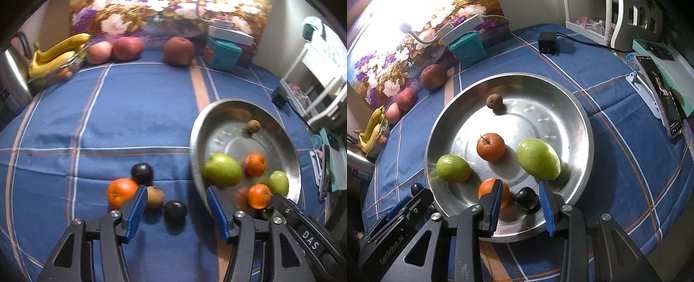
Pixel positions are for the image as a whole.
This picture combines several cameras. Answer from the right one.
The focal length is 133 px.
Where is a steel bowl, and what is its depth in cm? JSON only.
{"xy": [590, 139], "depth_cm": 12.8}
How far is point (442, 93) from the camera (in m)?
0.268
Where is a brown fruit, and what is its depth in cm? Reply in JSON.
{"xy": [494, 101], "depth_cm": 19.2}
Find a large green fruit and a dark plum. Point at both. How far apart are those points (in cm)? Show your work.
Large green fruit: pixel (538, 159), depth: about 13.0 cm
Dark plum: pixel (526, 198), depth: about 13.3 cm
Difference across the image: about 4.3 cm
Depth difference = 13.3 - 13.0 = 0.3 cm
Distance = sqrt(difference across the image^2 + depth difference^2) = sqrt(4.3^2 + 0.3^2) = 4.3 cm
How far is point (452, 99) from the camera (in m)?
0.198
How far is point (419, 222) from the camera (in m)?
0.162
